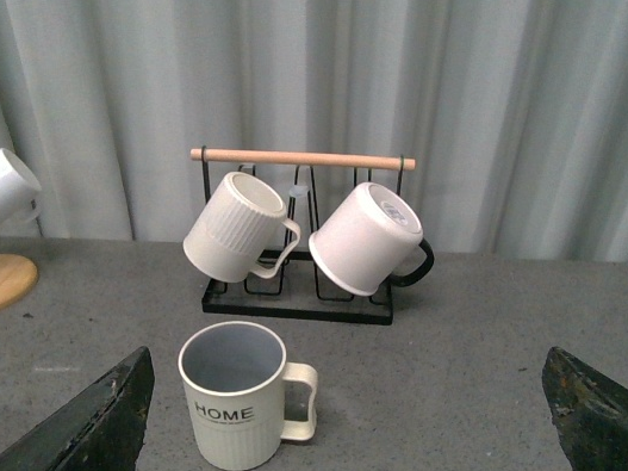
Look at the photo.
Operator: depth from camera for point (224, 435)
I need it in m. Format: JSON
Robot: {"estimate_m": 0.356}
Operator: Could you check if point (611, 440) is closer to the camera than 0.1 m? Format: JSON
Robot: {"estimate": true}
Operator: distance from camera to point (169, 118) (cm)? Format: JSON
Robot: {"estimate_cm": 62.2}
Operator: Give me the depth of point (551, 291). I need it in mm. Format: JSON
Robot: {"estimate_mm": 626}
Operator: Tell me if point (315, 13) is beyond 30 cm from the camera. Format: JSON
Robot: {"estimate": true}
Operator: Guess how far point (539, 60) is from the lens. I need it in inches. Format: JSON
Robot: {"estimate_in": 24.1}
